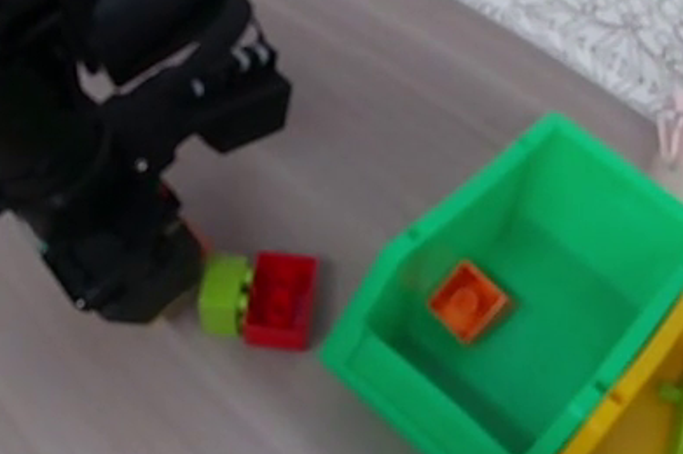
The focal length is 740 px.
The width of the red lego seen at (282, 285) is 1.3 inches.
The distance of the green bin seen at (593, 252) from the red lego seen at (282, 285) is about 7.3 inches.
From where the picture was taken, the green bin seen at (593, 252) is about 15.5 inches away.
